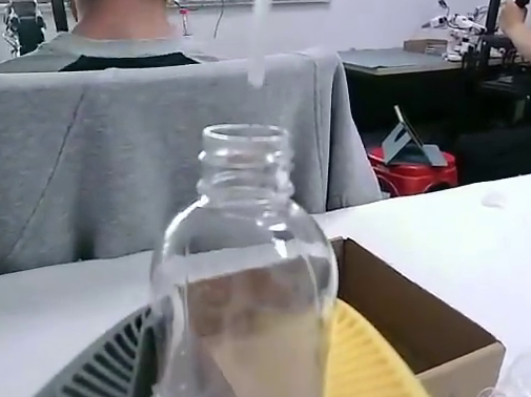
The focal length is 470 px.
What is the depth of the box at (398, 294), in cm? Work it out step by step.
Actual size: about 13.4 cm
Endpoints: (352, 241), (481, 390)
Size in pixels = sqrt((481 - 352)^2 + (390 - 241)^2) = 197 px
Depth = focal length * actual size / size in pixels = 470 * 13.4 / 197 = 32.0 cm
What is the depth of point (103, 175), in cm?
43.8
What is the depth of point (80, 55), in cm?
47.0
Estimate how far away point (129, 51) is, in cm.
47.9
